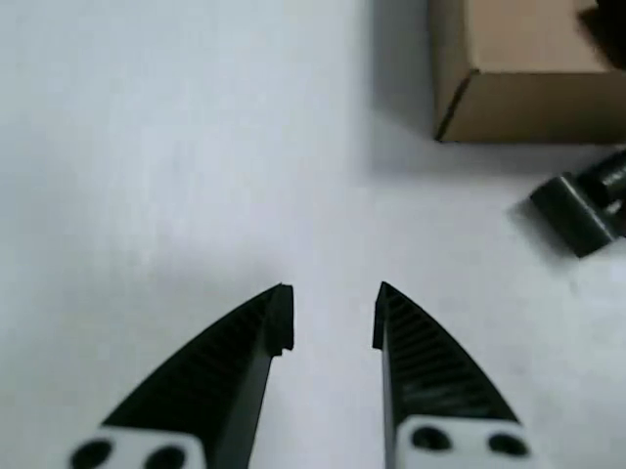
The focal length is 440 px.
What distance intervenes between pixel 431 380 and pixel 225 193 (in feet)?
0.46

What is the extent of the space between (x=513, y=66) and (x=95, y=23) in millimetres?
220

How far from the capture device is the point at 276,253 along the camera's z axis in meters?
0.19

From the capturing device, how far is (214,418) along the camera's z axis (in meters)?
0.08

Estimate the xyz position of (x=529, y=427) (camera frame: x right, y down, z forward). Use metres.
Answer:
(0.082, 0.073, 0.168)

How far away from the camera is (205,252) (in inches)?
7.66

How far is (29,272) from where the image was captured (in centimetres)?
19.5

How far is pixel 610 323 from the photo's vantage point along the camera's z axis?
7.05 inches

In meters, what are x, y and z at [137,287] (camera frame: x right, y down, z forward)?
(-0.075, 0.023, 0.190)

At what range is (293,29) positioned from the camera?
0.24 metres

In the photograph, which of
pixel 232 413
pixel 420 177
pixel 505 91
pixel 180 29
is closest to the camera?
pixel 232 413

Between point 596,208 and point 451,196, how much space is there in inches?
2.22

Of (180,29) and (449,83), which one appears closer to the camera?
(449,83)

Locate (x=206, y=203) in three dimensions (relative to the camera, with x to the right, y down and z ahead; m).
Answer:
(-0.049, -0.014, 0.203)

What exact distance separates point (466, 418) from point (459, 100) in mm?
134

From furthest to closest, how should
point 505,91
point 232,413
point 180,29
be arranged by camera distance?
point 180,29, point 505,91, point 232,413

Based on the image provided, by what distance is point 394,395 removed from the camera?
0.288 feet

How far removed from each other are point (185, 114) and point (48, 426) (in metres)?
0.15

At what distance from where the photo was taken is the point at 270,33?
0.788 feet

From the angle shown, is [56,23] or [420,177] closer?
[420,177]

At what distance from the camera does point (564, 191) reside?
7.23 inches

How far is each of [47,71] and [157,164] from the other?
0.09m
